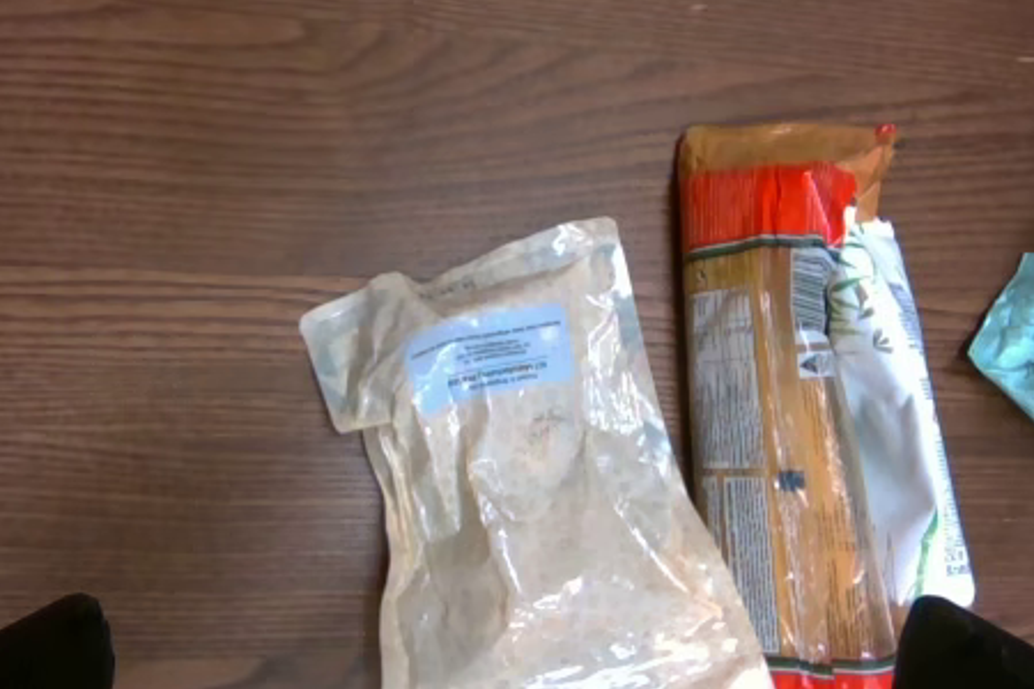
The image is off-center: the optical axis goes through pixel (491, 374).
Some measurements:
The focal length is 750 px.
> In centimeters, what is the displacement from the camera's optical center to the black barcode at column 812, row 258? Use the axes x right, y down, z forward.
[13.5, -4.9, 31.3]
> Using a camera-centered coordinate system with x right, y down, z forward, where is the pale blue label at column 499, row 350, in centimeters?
[0.4, -1.0, 31.2]
